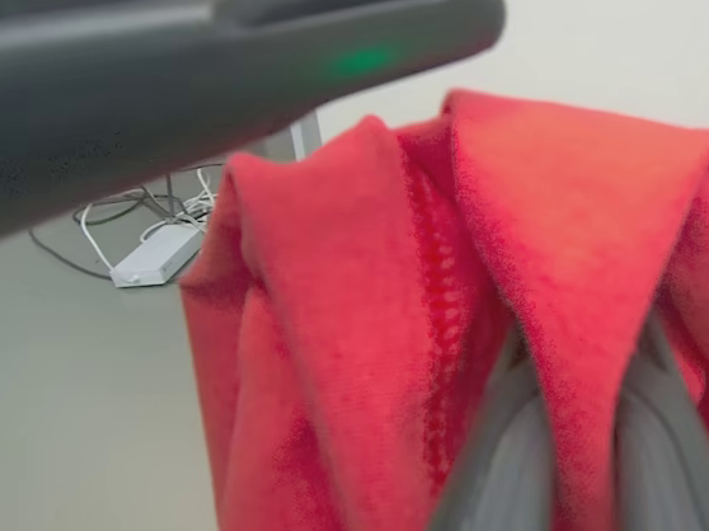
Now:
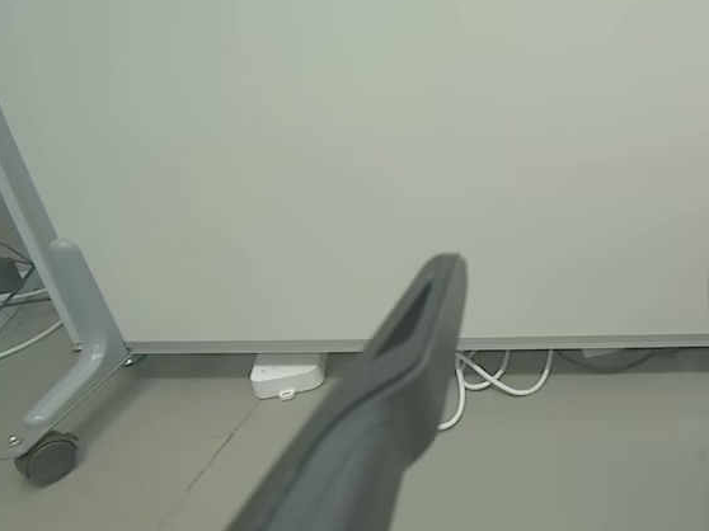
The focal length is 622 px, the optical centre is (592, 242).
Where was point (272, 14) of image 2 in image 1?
[587, 20]
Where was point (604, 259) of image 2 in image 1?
out of view
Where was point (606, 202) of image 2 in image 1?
out of view
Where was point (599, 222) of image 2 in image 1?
out of view
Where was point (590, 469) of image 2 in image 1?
out of view
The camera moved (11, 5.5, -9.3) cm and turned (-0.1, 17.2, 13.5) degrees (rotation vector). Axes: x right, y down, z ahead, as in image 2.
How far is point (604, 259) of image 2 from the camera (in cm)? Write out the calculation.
Match in image 1: out of view, so can't triangulate
Depth by eye ≈ 76.5 cm
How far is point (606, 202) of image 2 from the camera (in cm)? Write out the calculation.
Match in image 1: out of view, so can't triangulate
Depth by eye ≈ 73.0 cm
